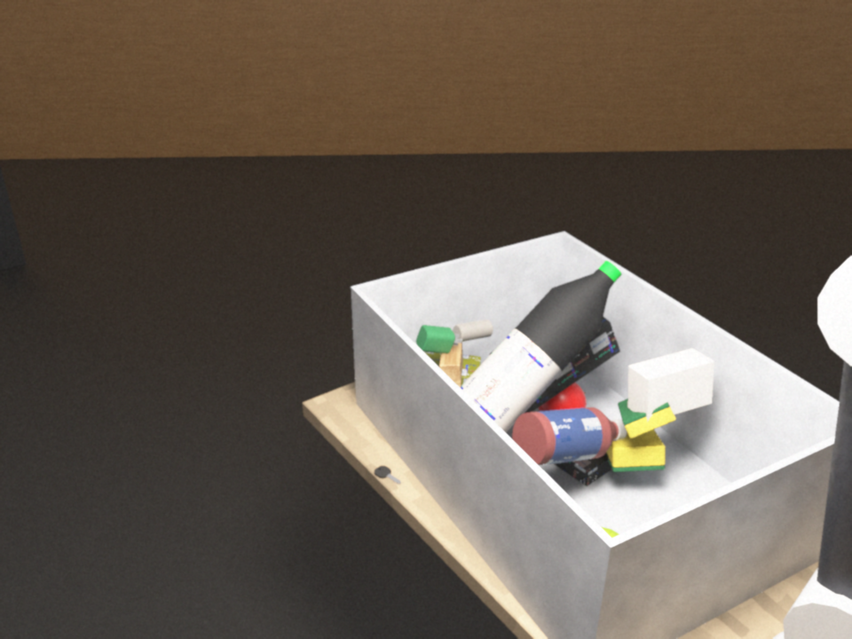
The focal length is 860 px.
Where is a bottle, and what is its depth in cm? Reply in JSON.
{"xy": [566, 434], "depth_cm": 111.1}
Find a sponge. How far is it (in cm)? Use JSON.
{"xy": [637, 453], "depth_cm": 118.1}
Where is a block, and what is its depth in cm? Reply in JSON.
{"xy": [453, 364], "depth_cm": 124.7}
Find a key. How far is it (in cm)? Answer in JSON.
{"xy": [386, 473], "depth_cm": 125.6}
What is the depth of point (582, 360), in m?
1.264
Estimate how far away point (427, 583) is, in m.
2.102
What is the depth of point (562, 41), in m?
4.358
